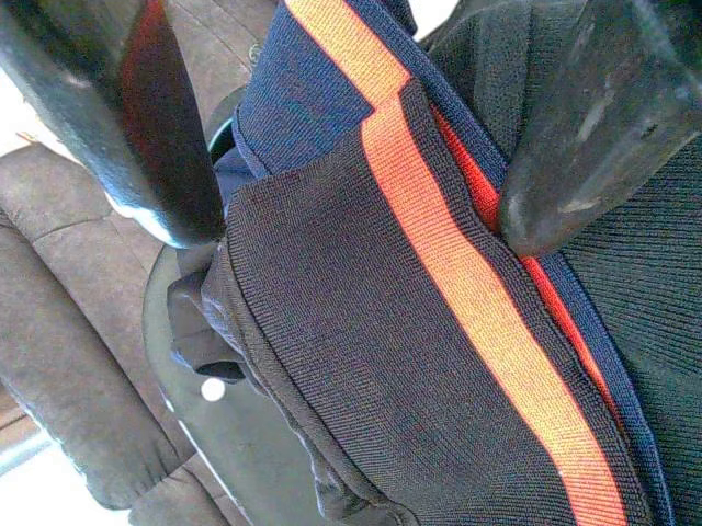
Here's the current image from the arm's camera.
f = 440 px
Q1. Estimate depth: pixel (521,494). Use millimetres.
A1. 111 mm

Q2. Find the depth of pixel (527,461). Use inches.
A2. 4 in

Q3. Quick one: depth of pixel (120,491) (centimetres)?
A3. 89 cm

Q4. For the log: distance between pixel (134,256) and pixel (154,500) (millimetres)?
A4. 509 mm

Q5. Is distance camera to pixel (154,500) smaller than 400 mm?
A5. Nope

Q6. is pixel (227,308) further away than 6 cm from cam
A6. Yep

